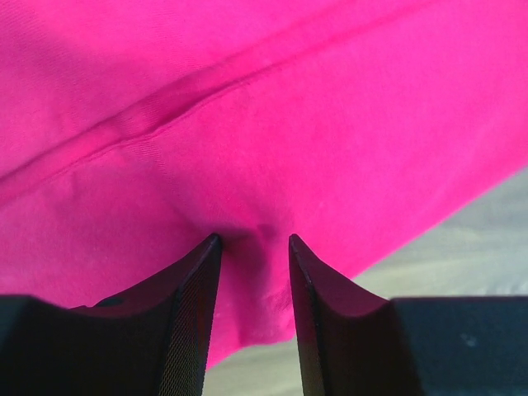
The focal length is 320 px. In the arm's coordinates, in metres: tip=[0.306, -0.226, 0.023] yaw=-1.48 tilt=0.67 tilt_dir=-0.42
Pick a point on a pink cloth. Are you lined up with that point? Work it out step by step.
Pink cloth: pixel (163, 123)
Spot straight below the gripper: (246, 235)
Offset right in the picture ≈ -0.034 m
Offset up in the picture ≈ 0.054 m
Picture right, in the arm's axes = (cos(yaw), sin(yaw)) = (cos(-1.48), sin(-1.48)) = (0.091, -0.996)
Picture up, in the arm's axes = (-sin(yaw), cos(yaw)) = (0.996, 0.091)
Move = offset right · picture right + offset up · picture up = -0.034 · (0.091, -0.996) + 0.054 · (0.996, 0.091) = (0.051, 0.039) m
Goal = tip + move = (0.306, -0.226) + (0.051, 0.039) = (0.357, -0.187) m
Distance to move = √(0.051² + 0.039²) = 0.064 m
Lined up (within 0.02 m)? 0.064 ≥ 0.02, so no
